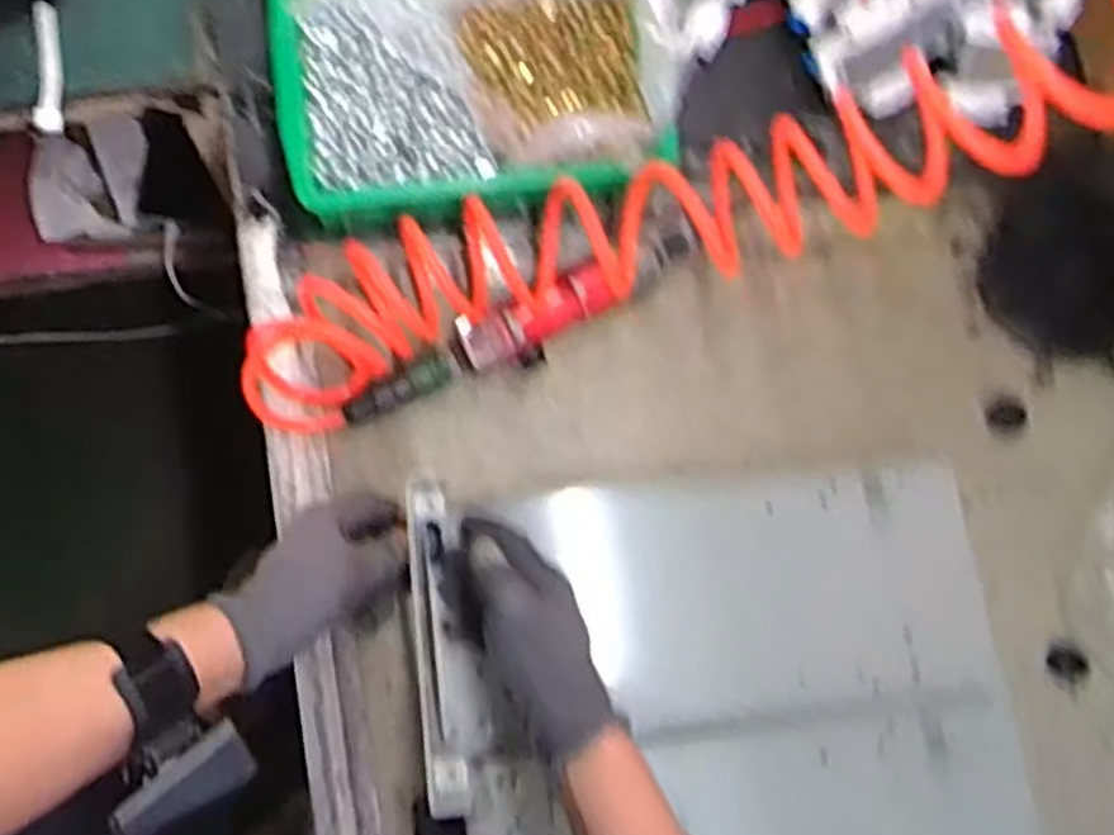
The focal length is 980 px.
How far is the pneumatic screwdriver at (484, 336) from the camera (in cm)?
64.8
